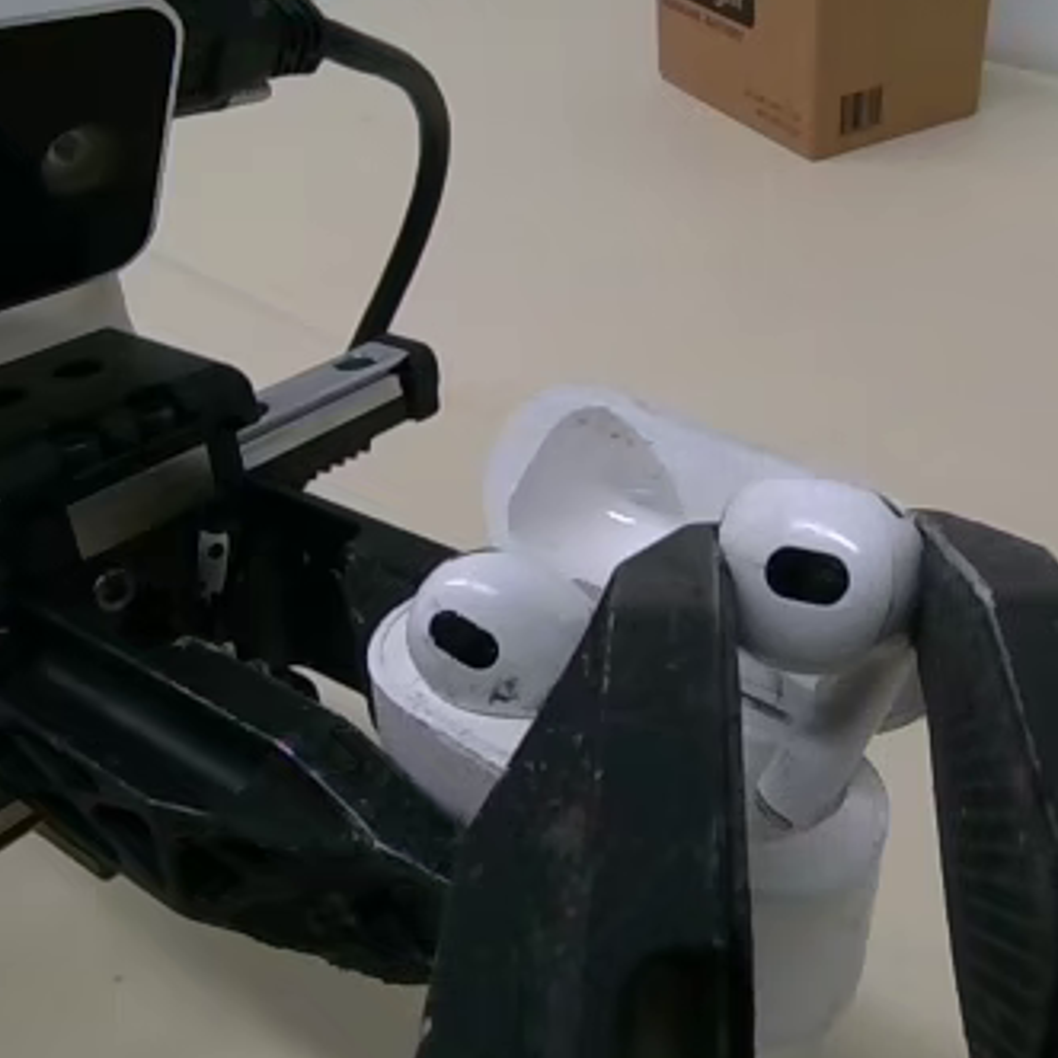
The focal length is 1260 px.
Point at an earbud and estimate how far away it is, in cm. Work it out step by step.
Position in the image: (497, 621)
Edges: (454, 704), (525, 561)
Apparent size = sqrt((525 - 454)^2 + (704 - 561)^2) = 160 px
True size ≈ 1.3 cm
Distance = focal length * true size / apparent size = 1260 * 1.3 / 160 = 10.2 cm
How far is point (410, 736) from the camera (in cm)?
11.0
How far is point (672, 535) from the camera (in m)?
0.09
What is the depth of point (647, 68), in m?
0.68
